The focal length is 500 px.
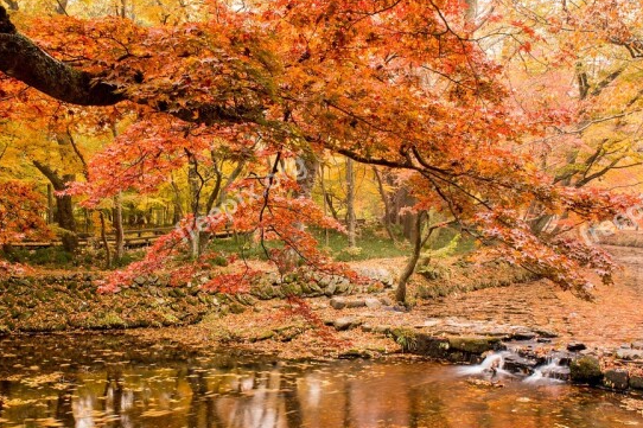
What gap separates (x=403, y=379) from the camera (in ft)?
26.6

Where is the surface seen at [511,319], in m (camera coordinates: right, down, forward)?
(4.49, 2.53, 12.23)

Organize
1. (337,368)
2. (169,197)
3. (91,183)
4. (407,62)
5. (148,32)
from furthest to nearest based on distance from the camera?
(169,197) > (337,368) > (91,183) > (407,62) > (148,32)

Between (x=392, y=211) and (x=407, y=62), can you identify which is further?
(x=392, y=211)

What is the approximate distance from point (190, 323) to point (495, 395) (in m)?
7.31

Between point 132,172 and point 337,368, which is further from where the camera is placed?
point 337,368

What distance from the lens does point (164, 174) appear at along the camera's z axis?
6939 mm

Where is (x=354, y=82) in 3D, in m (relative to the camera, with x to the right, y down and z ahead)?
(0.27, -1.14, 4.45)

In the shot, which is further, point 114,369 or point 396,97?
point 114,369

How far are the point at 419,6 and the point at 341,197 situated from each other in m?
18.9

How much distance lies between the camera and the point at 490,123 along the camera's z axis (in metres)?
5.37

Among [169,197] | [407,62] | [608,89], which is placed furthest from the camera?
[169,197]

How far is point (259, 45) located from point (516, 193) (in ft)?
8.62

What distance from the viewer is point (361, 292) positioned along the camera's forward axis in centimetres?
1500

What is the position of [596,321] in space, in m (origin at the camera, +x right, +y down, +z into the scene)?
(6.31, 2.53, 12.10)

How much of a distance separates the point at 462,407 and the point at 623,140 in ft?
31.2

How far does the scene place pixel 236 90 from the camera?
143 inches

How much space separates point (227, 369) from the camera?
27.9 ft

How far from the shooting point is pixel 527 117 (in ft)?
27.3

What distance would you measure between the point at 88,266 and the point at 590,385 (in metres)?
13.5

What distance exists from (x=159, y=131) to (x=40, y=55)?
187 cm

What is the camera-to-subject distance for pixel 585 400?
734cm

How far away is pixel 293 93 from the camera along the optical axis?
412 centimetres
